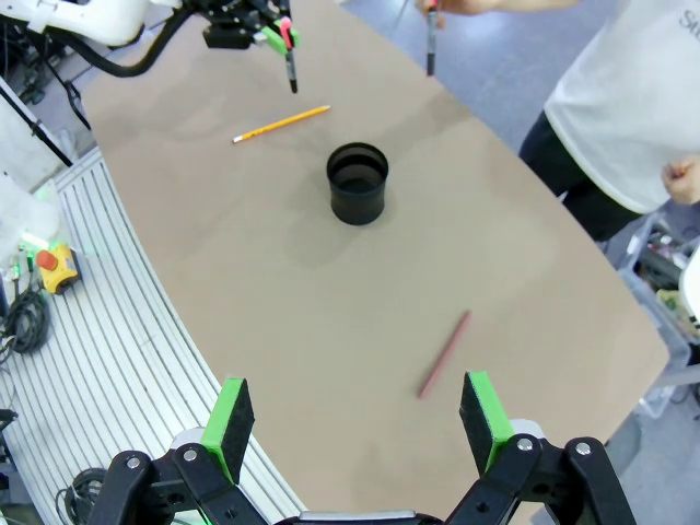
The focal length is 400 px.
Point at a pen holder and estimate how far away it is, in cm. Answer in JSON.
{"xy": [356, 168], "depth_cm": 56.6}
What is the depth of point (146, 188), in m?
0.624
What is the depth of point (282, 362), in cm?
53.6
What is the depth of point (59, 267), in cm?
66.8
